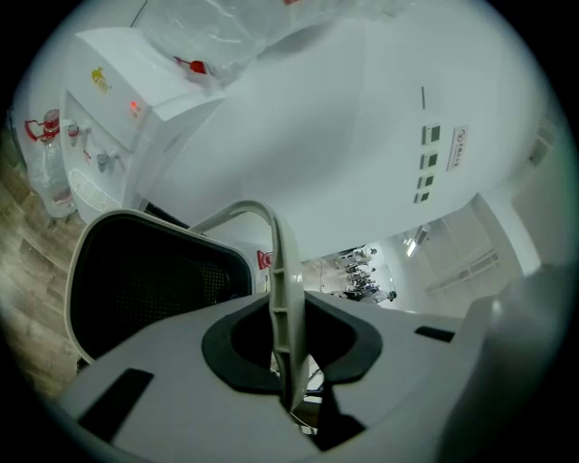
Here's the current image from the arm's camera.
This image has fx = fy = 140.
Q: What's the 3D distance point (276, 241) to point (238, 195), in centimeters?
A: Around 52.6 centimeters.
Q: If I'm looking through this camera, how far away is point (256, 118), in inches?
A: Depth: 12.5 inches.
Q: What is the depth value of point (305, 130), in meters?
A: Roughly 0.354 meters.
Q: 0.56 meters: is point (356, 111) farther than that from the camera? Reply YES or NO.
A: NO
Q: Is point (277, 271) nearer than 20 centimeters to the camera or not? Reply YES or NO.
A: YES
